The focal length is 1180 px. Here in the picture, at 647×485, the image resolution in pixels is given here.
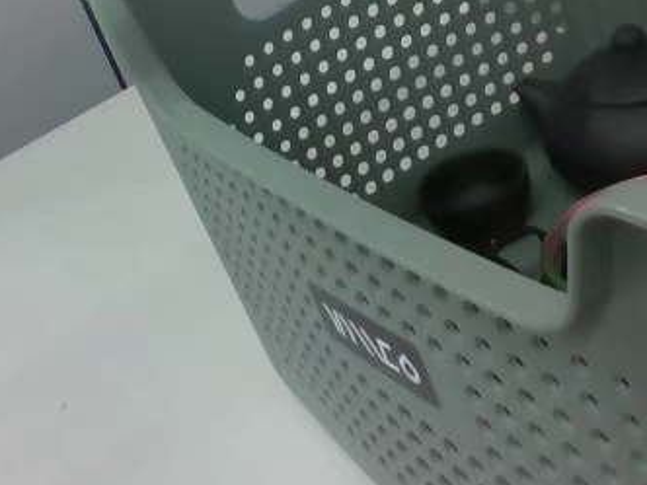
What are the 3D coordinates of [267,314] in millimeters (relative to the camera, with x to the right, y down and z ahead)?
(-20, 26, 418)

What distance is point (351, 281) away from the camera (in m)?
0.308

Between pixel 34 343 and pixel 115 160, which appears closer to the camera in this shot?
pixel 34 343

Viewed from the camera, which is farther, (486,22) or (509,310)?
(486,22)

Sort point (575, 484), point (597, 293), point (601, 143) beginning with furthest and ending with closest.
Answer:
point (601, 143) > point (575, 484) > point (597, 293)

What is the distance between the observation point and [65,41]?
0.940 m

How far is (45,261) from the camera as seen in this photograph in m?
0.631

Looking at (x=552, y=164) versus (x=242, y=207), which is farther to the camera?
(x=552, y=164)

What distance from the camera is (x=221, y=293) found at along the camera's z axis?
1.806 ft

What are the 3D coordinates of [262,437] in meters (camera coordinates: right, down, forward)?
(-0.024, 0.075, 0.461)

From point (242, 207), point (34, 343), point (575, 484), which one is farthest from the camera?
point (34, 343)

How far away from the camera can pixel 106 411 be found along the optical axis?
506 mm

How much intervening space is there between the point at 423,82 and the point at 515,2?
0.175 feet

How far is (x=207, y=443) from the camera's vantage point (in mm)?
469

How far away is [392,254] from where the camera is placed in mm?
260

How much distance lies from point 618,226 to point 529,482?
0.116 meters

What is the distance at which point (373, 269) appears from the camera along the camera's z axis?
0.948 feet

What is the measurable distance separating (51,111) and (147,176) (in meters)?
0.316

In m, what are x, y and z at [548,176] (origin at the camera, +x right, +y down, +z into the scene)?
(0.099, -0.029, 0.531)

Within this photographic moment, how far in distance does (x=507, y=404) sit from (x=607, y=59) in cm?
26.3

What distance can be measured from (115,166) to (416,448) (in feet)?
1.318

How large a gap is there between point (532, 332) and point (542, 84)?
30.7 cm

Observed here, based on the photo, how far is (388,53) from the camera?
0.500 meters
